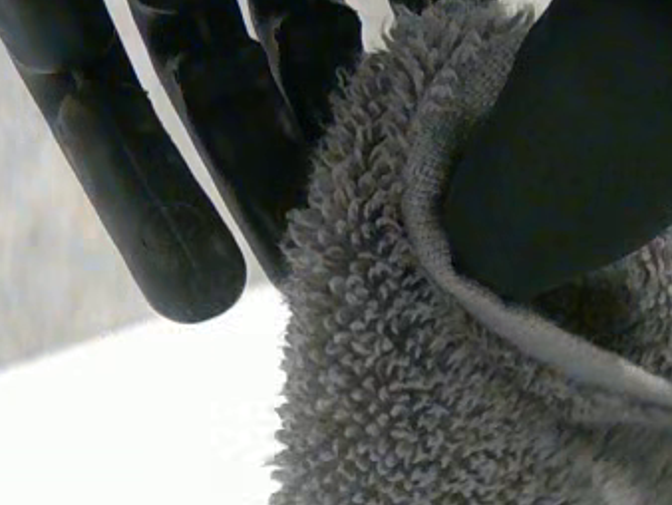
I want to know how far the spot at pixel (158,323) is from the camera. About 68.9 cm
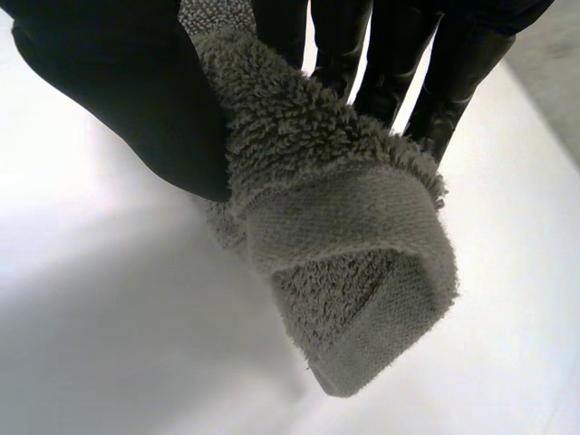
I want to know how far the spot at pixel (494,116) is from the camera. About 50.4 cm
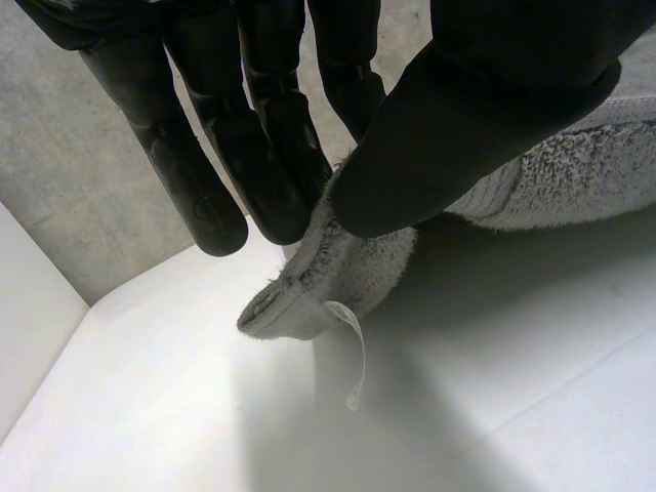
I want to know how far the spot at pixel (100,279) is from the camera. About 61.5 cm
